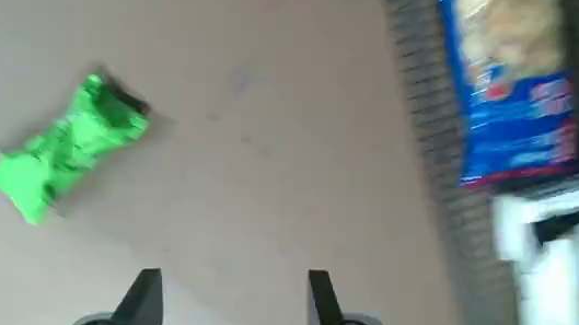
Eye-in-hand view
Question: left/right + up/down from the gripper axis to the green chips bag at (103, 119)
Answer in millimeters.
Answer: left by 113, up by 48

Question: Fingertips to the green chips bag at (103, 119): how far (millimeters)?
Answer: 217

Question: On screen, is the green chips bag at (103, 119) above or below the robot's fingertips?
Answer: above

